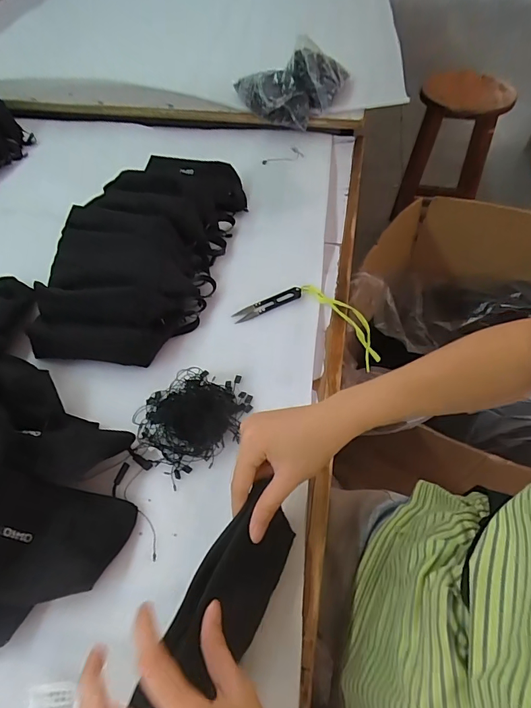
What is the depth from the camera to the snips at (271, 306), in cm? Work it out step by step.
Opposite edges: (233, 318), (301, 288)
Actual size parallel to the image plane ≈ 10.5 cm
Size in the image = sqrt((301 - 233)^2 + (318 - 288)^2) = 74 px
Focal length ≈ 420 px
Depth = focal length * actual size / size in the image = 420 * 10.5 / 74 = 59.6 cm
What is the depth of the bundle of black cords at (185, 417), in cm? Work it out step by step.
Opposite edges: (147, 461), (239, 375)
Actual size parallel to the image plane ≈ 14.5 cm
Size in the image = sqrt((239 - 147)^2 + (461 - 375)^2) = 126 px
Depth = focal length * actual size / size in the image = 420 * 14.5 / 126 = 48.3 cm
